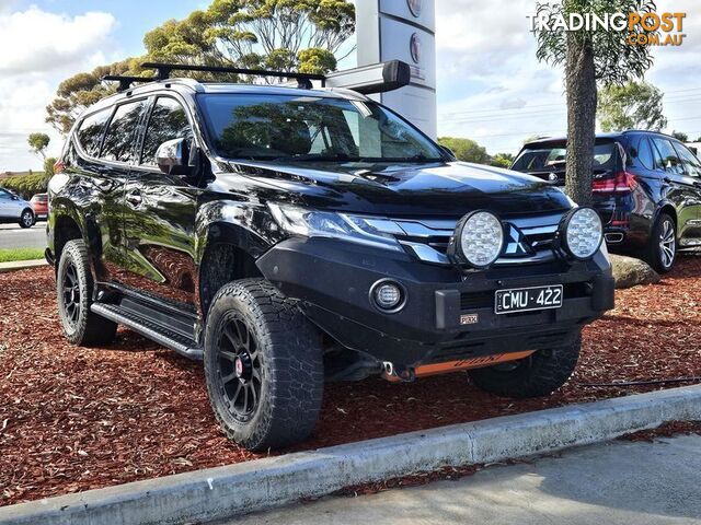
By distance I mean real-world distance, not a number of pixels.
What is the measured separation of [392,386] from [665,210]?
5.97m

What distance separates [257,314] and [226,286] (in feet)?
1.21

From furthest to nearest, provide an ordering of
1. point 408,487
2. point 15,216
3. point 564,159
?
point 15,216
point 564,159
point 408,487

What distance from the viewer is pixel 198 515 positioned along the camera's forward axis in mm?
3246

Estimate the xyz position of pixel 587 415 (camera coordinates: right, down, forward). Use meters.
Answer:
(1.24, 0.80, 4.20)

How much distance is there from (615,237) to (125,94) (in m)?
5.96

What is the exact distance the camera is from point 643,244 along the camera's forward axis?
30.9 feet

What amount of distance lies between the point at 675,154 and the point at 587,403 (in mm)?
6909

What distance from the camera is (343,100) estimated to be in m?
5.28

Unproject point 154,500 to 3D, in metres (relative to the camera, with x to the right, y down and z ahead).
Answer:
(-0.77, 0.94, 3.17)

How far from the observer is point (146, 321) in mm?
5125

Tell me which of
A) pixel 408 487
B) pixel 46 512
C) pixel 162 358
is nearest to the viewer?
pixel 46 512

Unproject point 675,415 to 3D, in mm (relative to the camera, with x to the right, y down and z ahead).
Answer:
(1826, 859, 4500)

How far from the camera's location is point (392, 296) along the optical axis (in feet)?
11.1

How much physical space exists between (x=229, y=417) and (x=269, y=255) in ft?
2.96

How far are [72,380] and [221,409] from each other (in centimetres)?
165

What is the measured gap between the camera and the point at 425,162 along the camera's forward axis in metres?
4.77

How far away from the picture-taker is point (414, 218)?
11.7 ft

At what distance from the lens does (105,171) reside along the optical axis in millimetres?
5594

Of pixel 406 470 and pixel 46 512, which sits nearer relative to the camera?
pixel 46 512

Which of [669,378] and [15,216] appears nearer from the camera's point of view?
[669,378]

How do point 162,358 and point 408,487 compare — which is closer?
point 408,487

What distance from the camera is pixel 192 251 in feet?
14.1
